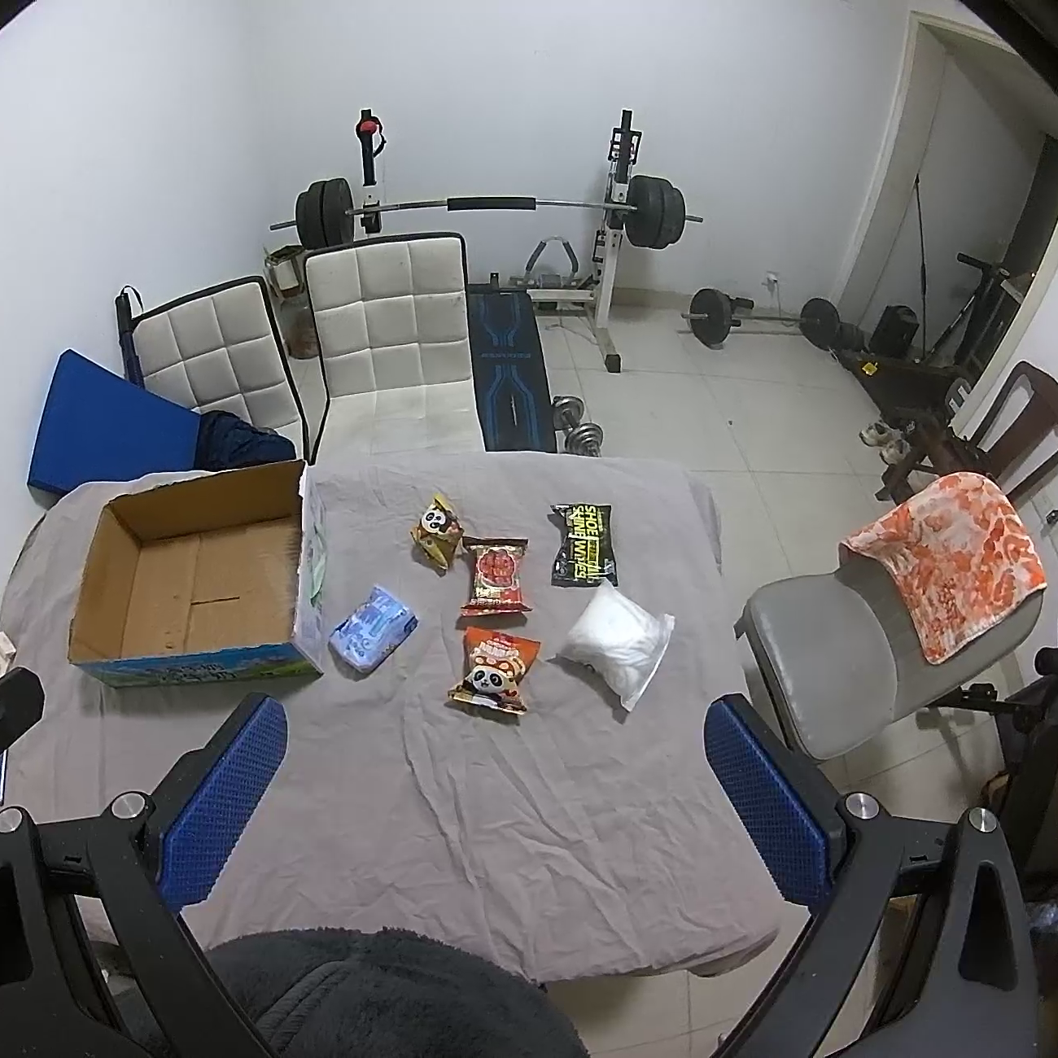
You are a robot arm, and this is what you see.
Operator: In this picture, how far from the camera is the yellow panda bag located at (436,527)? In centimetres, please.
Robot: 62.2 centimetres.
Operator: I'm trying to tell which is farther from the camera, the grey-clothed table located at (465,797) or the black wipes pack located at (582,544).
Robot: That would be the black wipes pack.
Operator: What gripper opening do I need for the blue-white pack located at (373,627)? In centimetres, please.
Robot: Around 6.7 centimetres across.
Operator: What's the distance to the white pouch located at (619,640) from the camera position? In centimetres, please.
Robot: 53.7 centimetres or so.
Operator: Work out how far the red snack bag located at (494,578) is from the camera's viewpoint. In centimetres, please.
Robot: I'd estimate 61.0 centimetres.
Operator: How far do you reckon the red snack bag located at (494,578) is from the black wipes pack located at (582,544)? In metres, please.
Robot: Around 0.128 metres.
